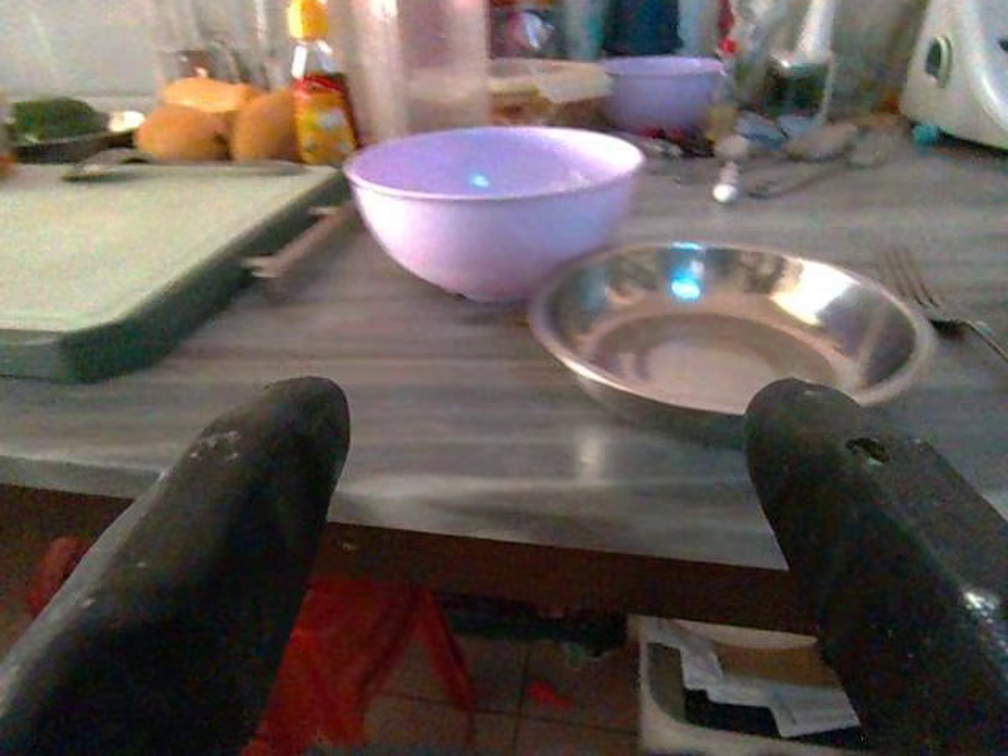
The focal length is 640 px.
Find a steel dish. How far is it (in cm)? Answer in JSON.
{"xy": [728, 331], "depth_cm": 27.3}
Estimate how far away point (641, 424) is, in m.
0.225
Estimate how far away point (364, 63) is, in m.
0.459
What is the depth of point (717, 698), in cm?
62.4
